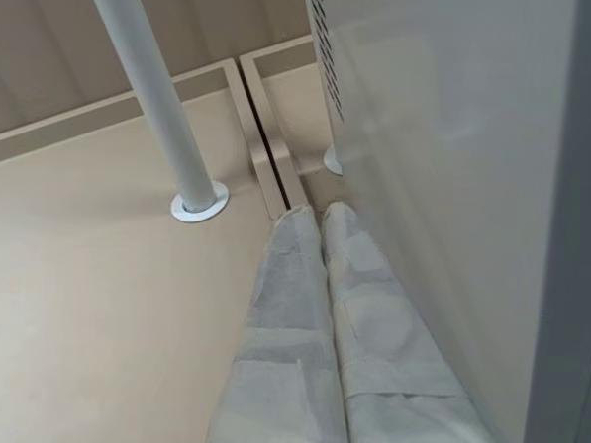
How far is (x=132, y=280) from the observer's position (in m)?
0.584

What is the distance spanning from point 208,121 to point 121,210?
14.6cm

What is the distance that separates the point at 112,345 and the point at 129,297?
0.054 m

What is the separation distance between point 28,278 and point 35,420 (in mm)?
174

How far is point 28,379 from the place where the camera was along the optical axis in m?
0.523

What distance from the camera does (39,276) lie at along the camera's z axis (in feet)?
2.024

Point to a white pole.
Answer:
[144, 65]

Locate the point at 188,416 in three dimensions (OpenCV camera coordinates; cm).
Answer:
(-7.9, 14.4, 46.2)

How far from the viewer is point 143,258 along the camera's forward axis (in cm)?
60.4

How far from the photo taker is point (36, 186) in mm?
722

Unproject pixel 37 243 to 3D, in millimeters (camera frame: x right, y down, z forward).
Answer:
(-269, 23, 655)

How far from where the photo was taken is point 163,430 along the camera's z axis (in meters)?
0.458

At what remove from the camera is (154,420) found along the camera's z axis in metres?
0.465

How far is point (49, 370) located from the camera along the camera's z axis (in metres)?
0.524

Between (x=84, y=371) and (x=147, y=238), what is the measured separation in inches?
6.06

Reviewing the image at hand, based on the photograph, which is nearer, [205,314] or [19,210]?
[205,314]

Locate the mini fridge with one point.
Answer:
[450,133]
